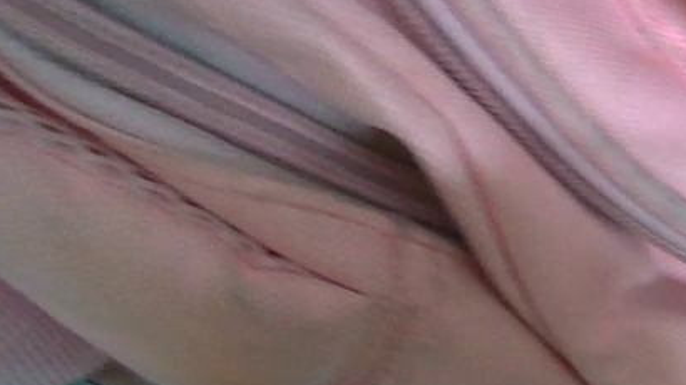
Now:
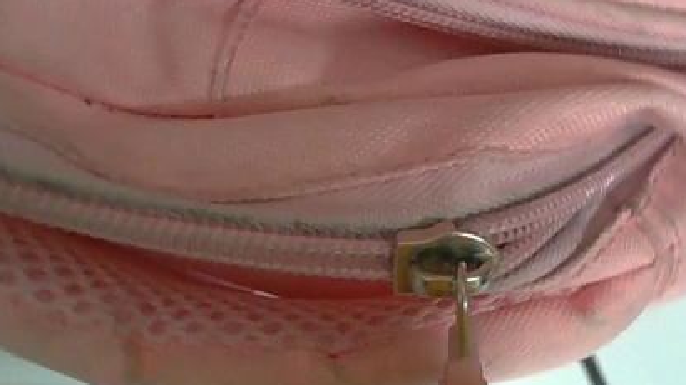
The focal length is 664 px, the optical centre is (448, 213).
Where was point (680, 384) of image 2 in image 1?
out of view
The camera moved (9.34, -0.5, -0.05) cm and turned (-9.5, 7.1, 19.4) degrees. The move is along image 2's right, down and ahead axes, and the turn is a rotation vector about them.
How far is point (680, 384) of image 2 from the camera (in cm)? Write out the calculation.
Match in image 1: out of view, so can't triangulate
Estimated depth ≈ 17.8 cm
